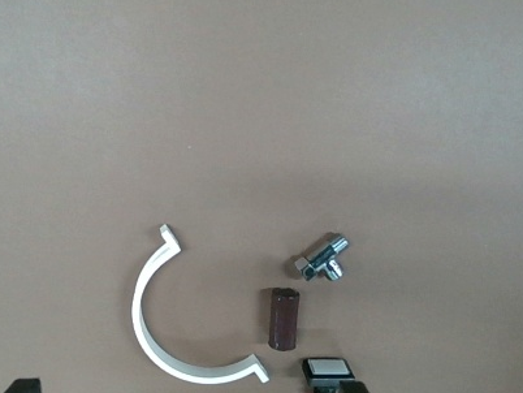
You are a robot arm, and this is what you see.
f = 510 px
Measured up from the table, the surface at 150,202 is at 0 centimeters.
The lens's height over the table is 51 centimeters.
